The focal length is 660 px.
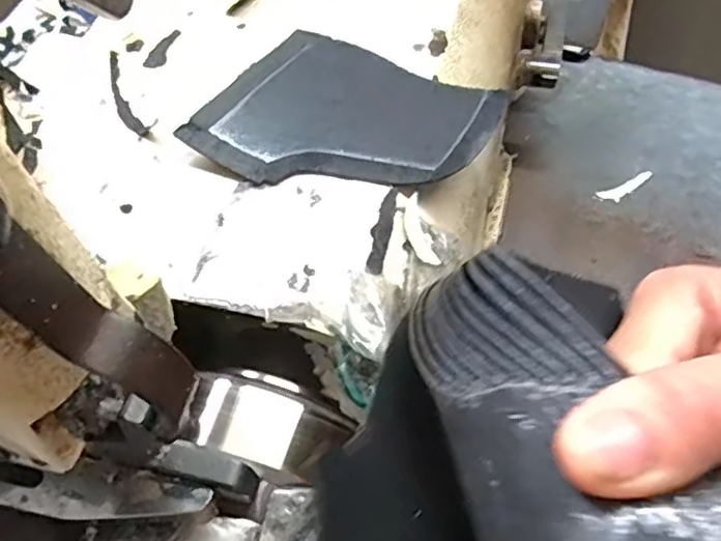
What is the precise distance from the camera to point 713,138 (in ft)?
1.463

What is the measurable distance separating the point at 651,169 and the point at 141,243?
33.8cm

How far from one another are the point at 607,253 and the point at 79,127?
0.307 metres

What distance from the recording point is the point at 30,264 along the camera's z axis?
0.355ft

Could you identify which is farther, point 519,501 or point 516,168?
point 516,168

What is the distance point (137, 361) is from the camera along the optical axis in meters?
0.129

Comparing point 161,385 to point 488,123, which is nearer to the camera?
point 161,385

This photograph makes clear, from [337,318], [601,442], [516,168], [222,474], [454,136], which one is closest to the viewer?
[601,442]

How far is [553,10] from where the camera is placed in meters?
0.430

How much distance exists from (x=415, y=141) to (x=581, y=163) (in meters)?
0.215

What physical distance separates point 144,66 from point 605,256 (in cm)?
28.7

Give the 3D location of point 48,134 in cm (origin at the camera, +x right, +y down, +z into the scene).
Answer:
(-14.1, -6.1, 29.6)

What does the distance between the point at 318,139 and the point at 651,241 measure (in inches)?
9.65

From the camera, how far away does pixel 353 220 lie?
0.258m

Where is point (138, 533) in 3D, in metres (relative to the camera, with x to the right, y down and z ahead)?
(-0.067, 0.079, 0.197)

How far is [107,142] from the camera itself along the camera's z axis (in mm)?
291

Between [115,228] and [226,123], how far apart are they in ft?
0.209

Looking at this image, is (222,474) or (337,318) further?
(337,318)

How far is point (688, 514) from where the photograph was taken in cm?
12.6

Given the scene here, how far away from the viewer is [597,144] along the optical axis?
0.453 metres

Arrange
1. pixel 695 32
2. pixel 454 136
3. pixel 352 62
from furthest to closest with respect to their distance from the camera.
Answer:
pixel 695 32, pixel 352 62, pixel 454 136

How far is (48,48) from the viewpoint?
0.327 metres

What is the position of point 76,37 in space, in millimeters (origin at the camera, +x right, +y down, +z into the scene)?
(-144, -118, 333)
